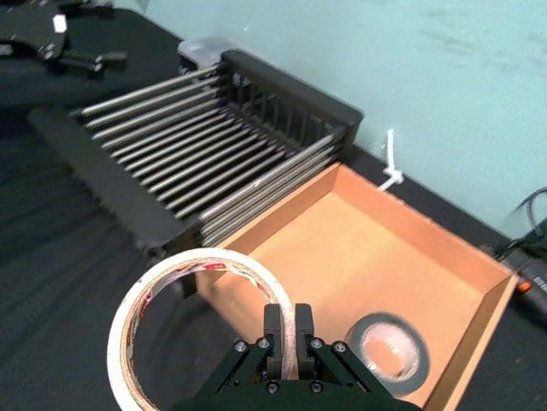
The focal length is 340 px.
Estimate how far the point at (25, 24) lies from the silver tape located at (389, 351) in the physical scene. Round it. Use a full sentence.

The actual distance between the silver tape located at (389, 351) and the point at (25, 24) is close to 18 inches.

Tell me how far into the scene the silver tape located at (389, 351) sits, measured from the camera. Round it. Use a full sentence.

From where the picture was taken, the silver tape located at (389, 351) is about 11 inches away.

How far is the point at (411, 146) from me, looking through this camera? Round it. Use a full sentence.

The image puts the point at (411, 146) at a depth of 17 inches.

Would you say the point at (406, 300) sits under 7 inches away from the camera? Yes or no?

no

